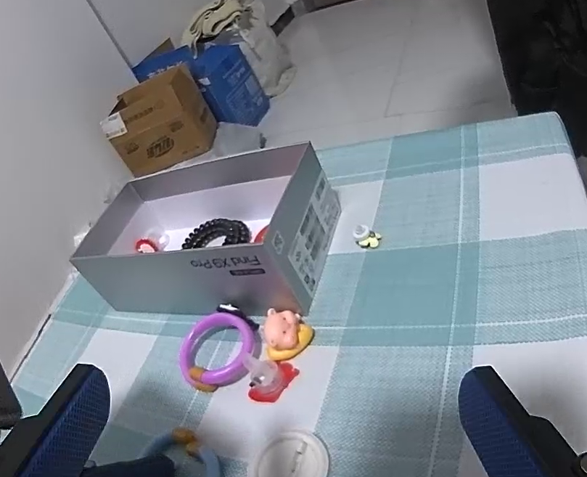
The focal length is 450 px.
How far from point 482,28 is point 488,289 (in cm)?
160.5

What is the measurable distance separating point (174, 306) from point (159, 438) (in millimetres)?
102

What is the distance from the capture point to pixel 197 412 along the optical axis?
248mm

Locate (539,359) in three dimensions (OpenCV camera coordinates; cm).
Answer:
(11.8, 5.7, 18.5)

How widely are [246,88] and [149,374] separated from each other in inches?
52.37

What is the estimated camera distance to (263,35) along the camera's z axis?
61.98 inches

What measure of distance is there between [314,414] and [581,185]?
0.218m

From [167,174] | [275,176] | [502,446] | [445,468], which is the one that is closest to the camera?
[502,446]

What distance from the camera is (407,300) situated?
0.247 metres

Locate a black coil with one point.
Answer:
[217, 234]

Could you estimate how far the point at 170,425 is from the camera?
0.248m

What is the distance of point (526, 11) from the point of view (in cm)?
37.1

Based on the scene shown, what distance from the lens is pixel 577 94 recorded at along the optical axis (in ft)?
1.257

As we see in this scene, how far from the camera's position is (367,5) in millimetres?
2160

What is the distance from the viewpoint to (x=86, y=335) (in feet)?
1.131

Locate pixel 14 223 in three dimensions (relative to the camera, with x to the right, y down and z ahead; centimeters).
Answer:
(-72.2, -4.1, 99.9)

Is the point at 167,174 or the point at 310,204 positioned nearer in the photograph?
the point at 310,204
